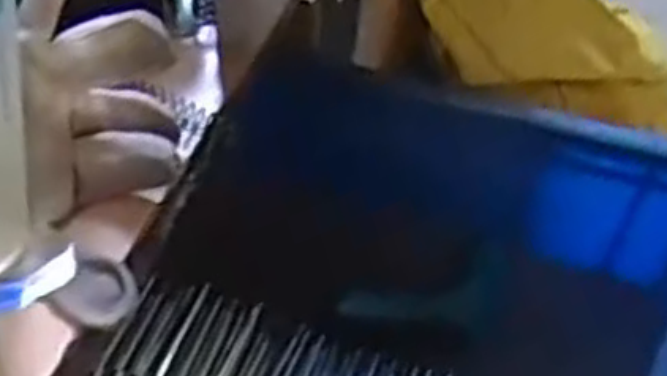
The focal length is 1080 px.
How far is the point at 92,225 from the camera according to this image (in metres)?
0.42

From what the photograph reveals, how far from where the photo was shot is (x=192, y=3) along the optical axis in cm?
51.3

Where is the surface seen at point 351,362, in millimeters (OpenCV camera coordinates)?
(12, 113, 694)

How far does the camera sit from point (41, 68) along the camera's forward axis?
41.7 cm

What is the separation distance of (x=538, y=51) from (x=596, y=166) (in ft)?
1.75

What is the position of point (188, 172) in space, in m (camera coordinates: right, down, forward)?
(-0.062, -0.006, 0.458)

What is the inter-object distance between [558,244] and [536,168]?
0.07 m

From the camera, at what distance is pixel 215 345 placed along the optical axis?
67.2 centimetres

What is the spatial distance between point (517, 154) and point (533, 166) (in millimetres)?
16

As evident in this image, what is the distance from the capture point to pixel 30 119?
42.1 cm

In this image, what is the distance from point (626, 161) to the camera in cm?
70.5

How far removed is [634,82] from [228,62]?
0.88 metres

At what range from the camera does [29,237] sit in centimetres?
42.0

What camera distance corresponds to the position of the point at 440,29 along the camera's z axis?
116.9cm

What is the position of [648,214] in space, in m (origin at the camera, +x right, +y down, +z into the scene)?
(0.209, 0.018, 0.732)

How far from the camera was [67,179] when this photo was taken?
1.415ft
